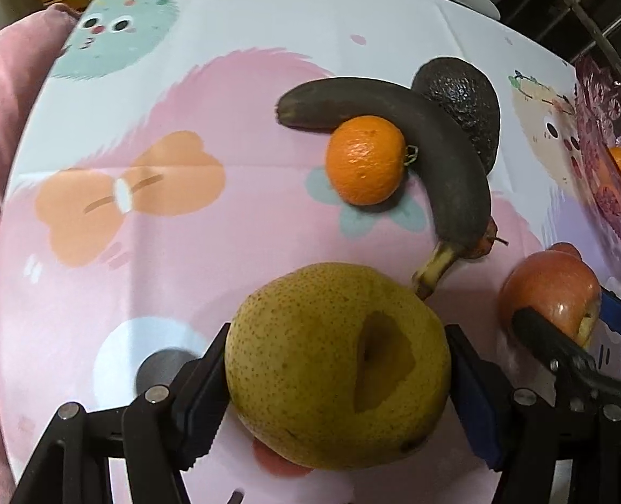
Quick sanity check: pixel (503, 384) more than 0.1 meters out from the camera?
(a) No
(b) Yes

(a) No

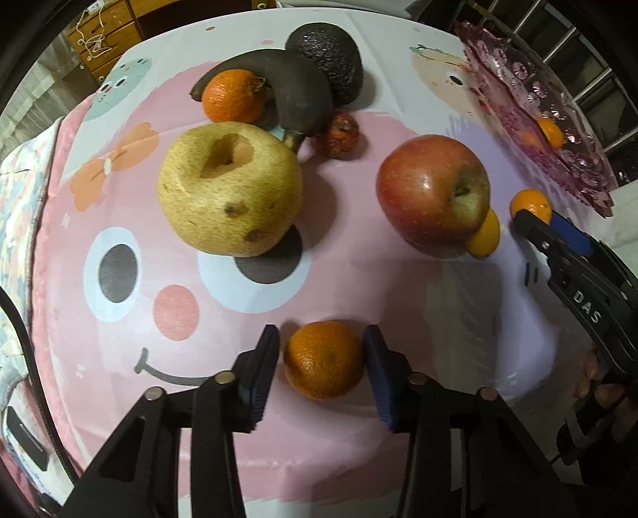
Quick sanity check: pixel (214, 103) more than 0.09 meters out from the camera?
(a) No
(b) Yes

(b) Yes

